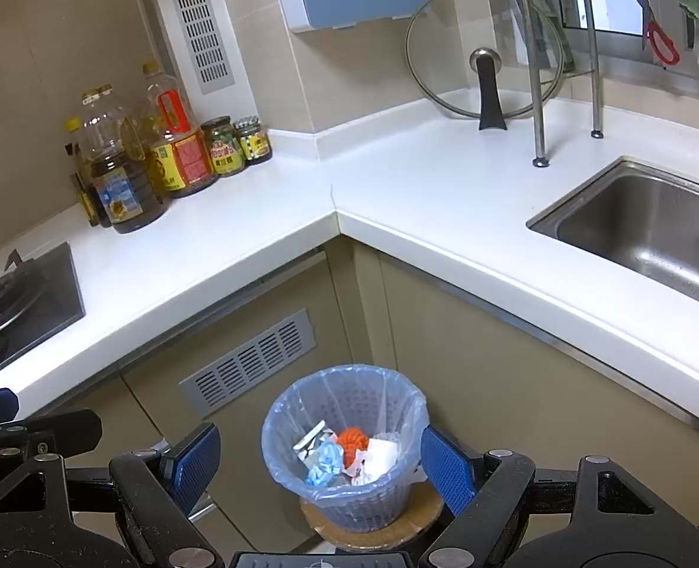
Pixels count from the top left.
### Any idea how far the spot at pixel (x=390, y=479) is from the spot at pixel (x=607, y=185)?
Options: 55.9 cm | 119.7 cm
55.9 cm

### Any idea how far the spot at pixel (x=117, y=259) is from the spot at pixel (x=53, y=88)?
Options: 49.7 cm | 99.4 cm | 70.3 cm
49.7 cm

### Any idea how far the spot at pixel (x=340, y=334) is from the spot at pixel (x=486, y=360)?
Options: 28.8 cm | 42.1 cm
28.8 cm

### Tell me the distance between the camera and the spot at pixel (x=257, y=150).
Options: 91.9 cm | 58.5 cm
91.9 cm

### which is deeper the spot at pixel (x=390, y=479) or the spot at pixel (x=607, y=185)
Options: the spot at pixel (x=390, y=479) | the spot at pixel (x=607, y=185)
the spot at pixel (x=607, y=185)

### How far into the scene is the spot at pixel (x=53, y=88), counting from the camera?
Options: 152.7 cm | 76.1 cm | 306.3 cm
76.1 cm

### Estimate depth: the spot at pixel (x=486, y=360).
Options: 30.9 cm | 53.5 cm
53.5 cm

### I'd like the distance from the camera to the spot at pixel (x=117, y=259).
Options: 100.9 cm | 67.5 cm
67.5 cm

